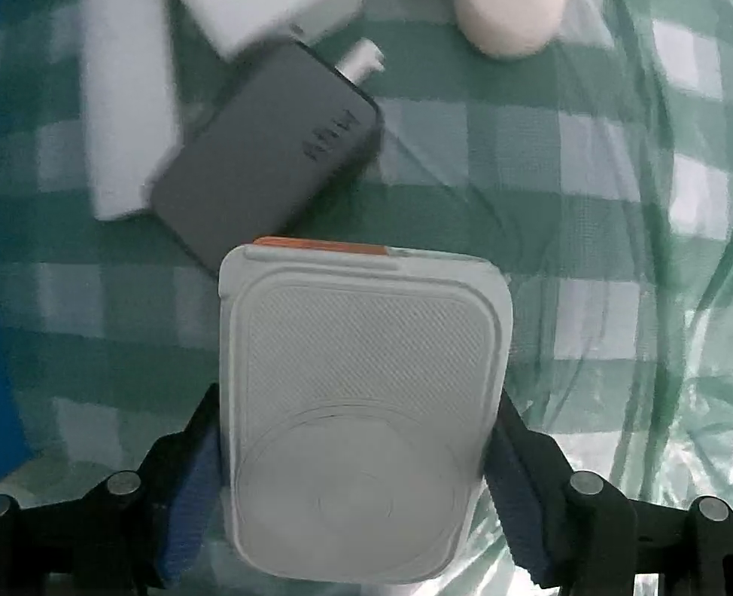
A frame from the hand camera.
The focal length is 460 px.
<question>I'd like the distance from the camera to the spot at (312,141). Round it.</question>
<answer>I'd say 12 centimeters.</answer>
<question>Which is further off, the spot at (707,204) or the spot at (199,563)?</question>
<answer>The spot at (199,563) is the more distant one.</answer>
<question>The spot at (181,223) is how far from the camera? Round it.</question>
<answer>Estimated at 12 centimeters.</answer>
<question>Depth to the spot at (477,514), please. Round it.</question>
<answer>Estimated at 17 centimeters.</answer>
<question>What's the difference between how far the spot at (649,52) is and how far the spot at (548,510) is from the camera? Round it.</question>
<answer>7 centimeters behind.</answer>
<question>Please determine how far apart the spot at (312,141) and the spot at (477,514) are. Round it.</question>
<answer>Just about 16 centimeters.</answer>
